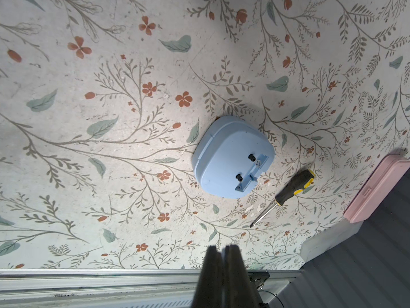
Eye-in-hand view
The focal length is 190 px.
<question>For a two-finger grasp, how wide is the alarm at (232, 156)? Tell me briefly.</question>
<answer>My estimate is 9.0 centimetres.</answer>
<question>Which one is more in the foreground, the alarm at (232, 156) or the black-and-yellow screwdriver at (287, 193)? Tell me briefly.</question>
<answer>The alarm, by the look of it.</answer>
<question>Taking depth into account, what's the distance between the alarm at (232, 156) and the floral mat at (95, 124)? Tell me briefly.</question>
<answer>Estimated: 14.0 centimetres.</answer>
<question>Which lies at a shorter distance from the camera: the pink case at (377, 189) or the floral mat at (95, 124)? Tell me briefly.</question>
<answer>the floral mat</answer>
